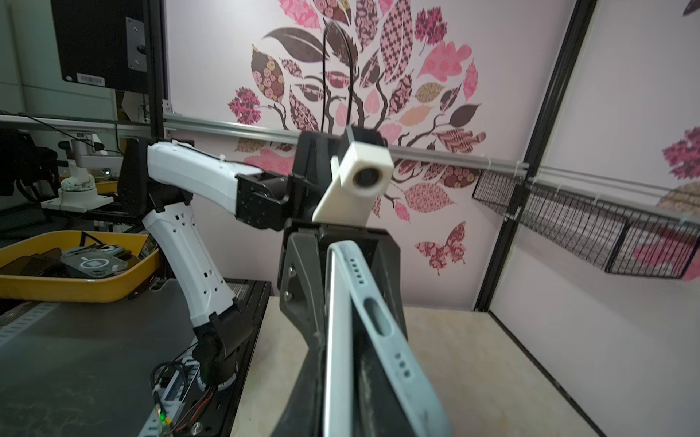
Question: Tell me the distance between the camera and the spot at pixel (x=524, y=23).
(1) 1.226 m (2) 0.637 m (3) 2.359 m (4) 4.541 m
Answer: (2) 0.637 m

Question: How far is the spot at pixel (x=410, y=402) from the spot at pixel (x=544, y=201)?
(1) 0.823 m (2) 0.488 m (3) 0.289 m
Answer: (1) 0.823 m

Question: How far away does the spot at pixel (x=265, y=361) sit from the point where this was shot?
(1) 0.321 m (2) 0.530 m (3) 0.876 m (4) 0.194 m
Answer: (2) 0.530 m

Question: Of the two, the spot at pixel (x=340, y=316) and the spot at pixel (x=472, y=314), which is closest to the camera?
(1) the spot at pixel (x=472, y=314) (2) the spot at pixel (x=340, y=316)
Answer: (2) the spot at pixel (x=340, y=316)

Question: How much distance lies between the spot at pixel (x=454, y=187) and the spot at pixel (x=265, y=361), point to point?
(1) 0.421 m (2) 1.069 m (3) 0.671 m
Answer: (3) 0.671 m

